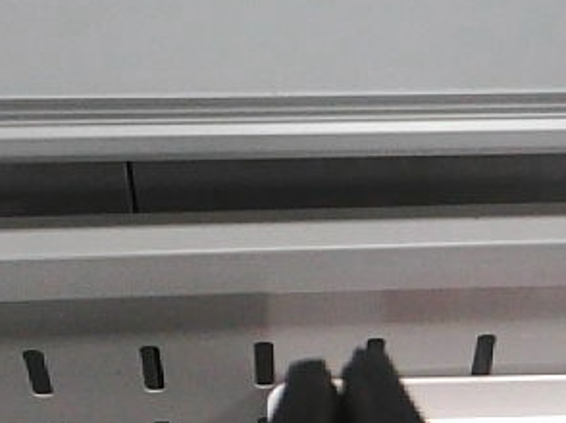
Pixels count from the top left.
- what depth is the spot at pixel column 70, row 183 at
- The camera is 293mm from the spot at pixel column 70, row 183.
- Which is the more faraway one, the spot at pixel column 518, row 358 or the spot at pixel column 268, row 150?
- It's the spot at pixel column 518, row 358.
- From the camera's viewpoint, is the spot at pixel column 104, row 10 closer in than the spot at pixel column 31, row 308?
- Yes.
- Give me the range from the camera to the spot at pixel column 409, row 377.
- Around 349mm.
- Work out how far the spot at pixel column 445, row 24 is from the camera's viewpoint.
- Its depth is about 253mm.
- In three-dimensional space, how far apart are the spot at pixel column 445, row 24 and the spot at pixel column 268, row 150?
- roughly 63mm
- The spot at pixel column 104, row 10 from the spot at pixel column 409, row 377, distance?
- Straight line: 178mm.
